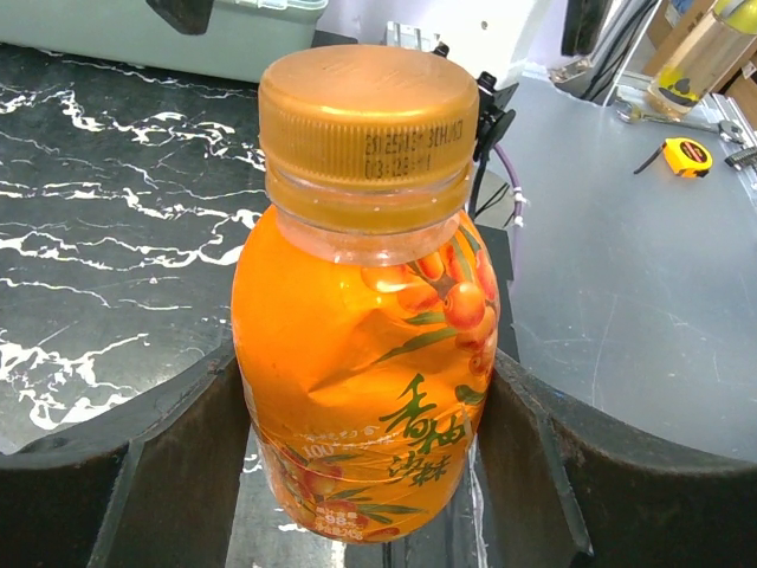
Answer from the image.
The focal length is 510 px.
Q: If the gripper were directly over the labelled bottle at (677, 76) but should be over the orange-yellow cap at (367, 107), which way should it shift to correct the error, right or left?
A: Left
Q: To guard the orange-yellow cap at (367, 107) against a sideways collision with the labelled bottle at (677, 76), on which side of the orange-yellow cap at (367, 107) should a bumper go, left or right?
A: Right
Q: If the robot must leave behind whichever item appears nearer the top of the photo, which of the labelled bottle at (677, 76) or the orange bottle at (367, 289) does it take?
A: The orange bottle
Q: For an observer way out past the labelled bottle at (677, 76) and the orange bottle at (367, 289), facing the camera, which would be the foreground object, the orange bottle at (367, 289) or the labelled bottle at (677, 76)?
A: The labelled bottle
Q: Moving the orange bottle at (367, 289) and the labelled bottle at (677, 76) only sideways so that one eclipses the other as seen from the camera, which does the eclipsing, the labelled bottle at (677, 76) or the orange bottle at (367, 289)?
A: The orange bottle
